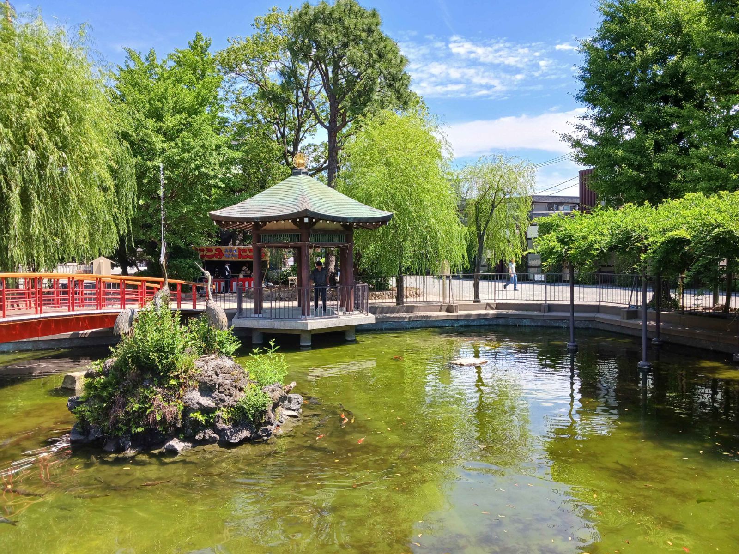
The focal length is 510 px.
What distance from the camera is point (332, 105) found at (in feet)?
83.1

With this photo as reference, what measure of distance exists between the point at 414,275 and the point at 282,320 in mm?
10900

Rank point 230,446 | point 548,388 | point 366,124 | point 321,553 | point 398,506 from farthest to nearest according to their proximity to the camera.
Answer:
point 366,124
point 548,388
point 230,446
point 398,506
point 321,553

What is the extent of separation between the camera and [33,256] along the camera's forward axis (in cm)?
1427

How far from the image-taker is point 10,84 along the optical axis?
45.2ft

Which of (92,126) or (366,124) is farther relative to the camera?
(366,124)

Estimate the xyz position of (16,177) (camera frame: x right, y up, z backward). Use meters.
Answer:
(-9.44, 2.66, -13.72)

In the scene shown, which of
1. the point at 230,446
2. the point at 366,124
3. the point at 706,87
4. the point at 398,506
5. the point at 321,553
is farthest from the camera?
the point at 366,124

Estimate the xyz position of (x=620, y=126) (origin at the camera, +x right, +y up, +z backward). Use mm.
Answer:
(9121, 5463, -18641)

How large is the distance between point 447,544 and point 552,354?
10.9 m

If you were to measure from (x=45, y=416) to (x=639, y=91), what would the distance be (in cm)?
1978

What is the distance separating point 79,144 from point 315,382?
10.2 m

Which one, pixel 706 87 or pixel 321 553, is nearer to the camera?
pixel 321 553

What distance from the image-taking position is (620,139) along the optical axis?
18.4 m

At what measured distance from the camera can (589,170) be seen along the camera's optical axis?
36.0 meters

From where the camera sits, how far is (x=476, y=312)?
21312 millimetres

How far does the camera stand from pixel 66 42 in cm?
1587

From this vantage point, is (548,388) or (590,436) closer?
(590,436)

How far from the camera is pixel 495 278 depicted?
77.7 feet

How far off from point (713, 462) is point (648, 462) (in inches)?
35.9

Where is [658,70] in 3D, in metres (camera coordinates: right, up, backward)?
(9.80, 6.98, -17.38)

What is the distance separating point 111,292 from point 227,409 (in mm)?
9242

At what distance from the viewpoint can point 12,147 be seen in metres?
13.9
